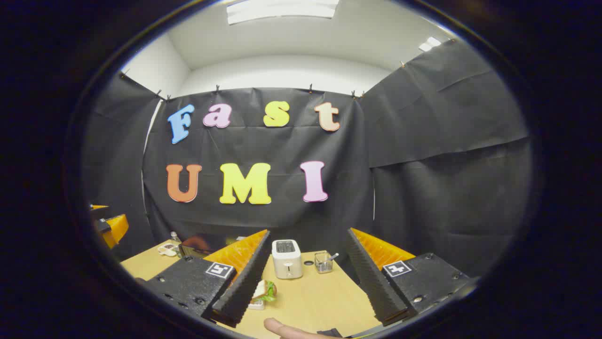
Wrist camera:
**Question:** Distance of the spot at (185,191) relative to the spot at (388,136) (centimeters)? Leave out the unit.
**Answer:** 148.0

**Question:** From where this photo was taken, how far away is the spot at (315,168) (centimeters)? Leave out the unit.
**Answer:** 102.3

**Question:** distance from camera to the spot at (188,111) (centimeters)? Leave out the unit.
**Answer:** 85.3

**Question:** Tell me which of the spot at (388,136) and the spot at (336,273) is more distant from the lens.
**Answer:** spot at (388,136)

